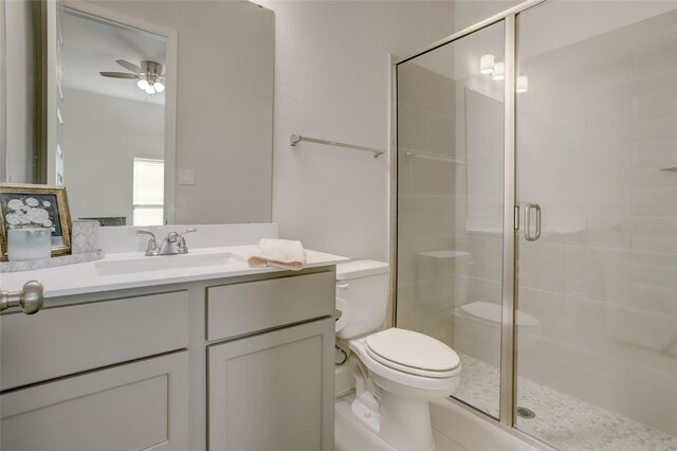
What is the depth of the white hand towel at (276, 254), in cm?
106.6
